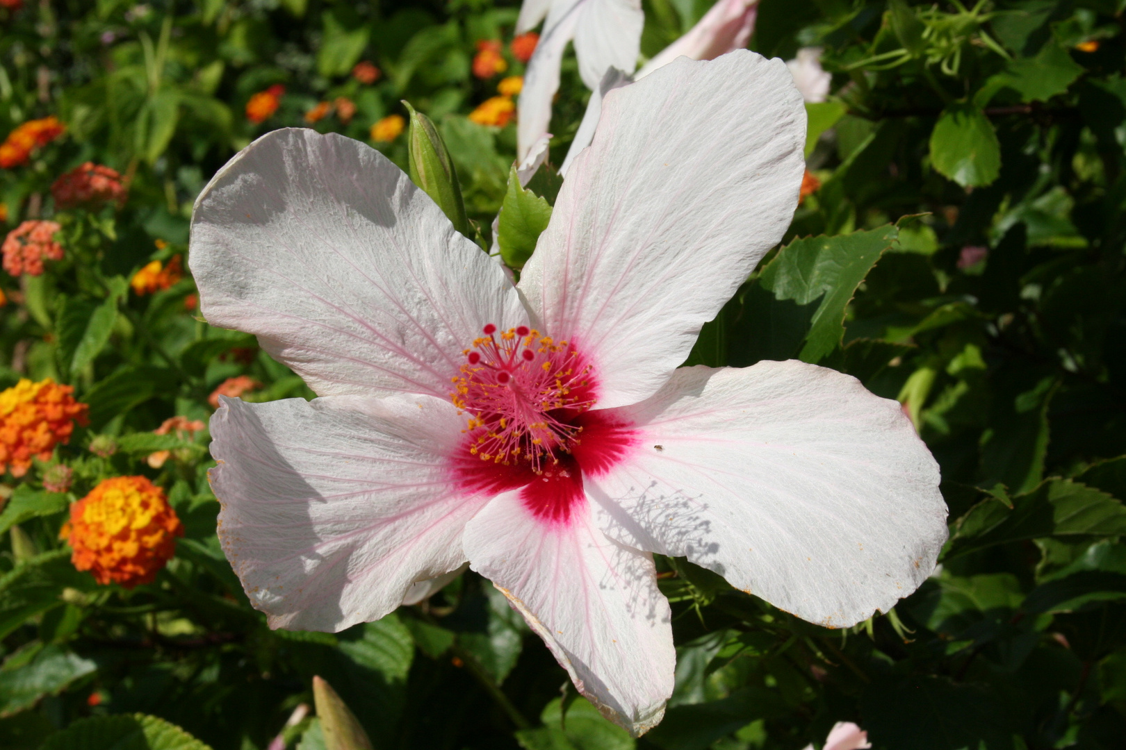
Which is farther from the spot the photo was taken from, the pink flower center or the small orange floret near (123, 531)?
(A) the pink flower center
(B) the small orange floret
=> (B) the small orange floret
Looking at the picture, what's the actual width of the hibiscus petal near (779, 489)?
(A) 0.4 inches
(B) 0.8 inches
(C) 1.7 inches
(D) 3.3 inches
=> (C) 1.7 inches
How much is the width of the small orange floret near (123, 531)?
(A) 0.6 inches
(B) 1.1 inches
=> (B) 1.1 inches
